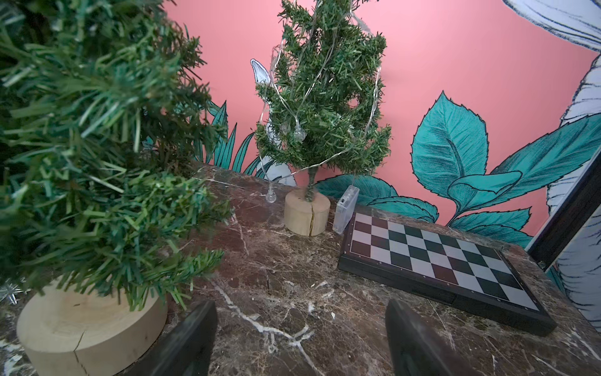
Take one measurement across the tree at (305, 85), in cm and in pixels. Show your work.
Actual span ≈ 19.5 cm
Endpoints: (257, 85), (382, 87)
Span in pixels = √((382 - 257)² + (87 - 85)²) = 125 px
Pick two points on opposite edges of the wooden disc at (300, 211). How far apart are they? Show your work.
Actual span ≈ 8.6 cm
Endpoints: (284, 208), (327, 216)
Span in pixels = √((327 - 284)² + (216 - 208)²) = 44 px
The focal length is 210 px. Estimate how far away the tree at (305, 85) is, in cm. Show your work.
Distance = focal length · actual span / span in pixels = 210 · 19.5 / 125 = 32.8 cm
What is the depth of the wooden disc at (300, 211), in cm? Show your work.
Distance = focal length · actual span / span in pixels = 210 · 8.6 / 44 = 41.0 cm
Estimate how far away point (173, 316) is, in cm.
25.6
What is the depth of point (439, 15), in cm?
40.8
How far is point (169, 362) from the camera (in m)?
0.06
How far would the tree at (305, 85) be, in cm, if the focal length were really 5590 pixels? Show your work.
Distance = focal length · actual span / span in pixels = 5590 · 19.5 / 125 = 872.0 cm
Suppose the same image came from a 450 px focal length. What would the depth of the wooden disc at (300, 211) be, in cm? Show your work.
Distance = focal length · actual span / span in pixels = 450 · 8.6 / 44 = 88.0 cm
